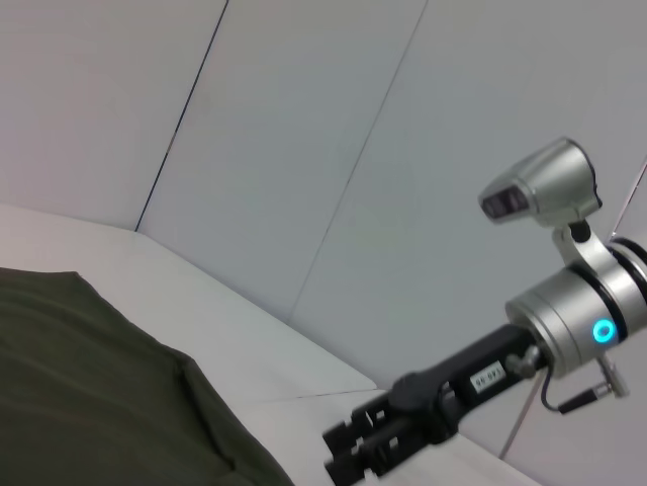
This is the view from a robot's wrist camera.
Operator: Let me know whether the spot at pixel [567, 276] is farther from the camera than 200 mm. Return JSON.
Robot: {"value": true}
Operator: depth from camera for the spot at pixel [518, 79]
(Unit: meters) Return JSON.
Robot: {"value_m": 0.847}
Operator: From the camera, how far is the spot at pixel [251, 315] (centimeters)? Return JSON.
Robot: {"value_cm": 93.4}
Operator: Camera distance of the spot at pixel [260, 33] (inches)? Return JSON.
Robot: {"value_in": 42.1}
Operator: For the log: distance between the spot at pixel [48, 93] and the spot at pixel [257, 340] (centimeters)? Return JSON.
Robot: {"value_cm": 48.1}
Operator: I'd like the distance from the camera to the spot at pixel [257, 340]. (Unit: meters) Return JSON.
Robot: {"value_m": 0.819}
